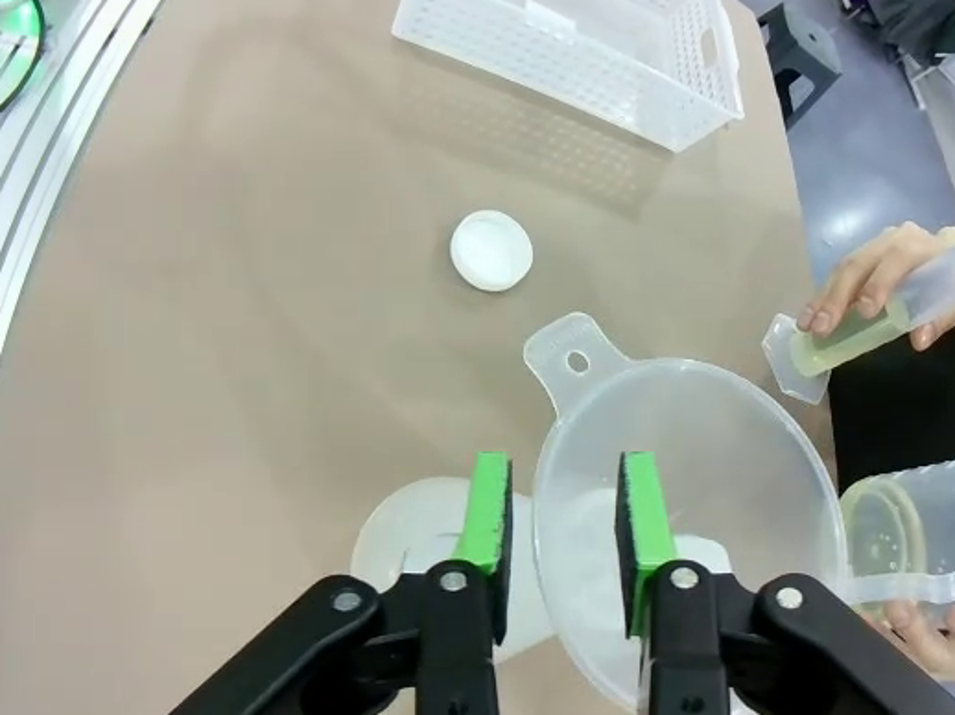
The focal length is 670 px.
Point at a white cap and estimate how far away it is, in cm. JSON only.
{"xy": [489, 244], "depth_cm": 42.8}
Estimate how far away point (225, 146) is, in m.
0.367
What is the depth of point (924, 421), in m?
0.478
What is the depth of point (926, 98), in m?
3.645
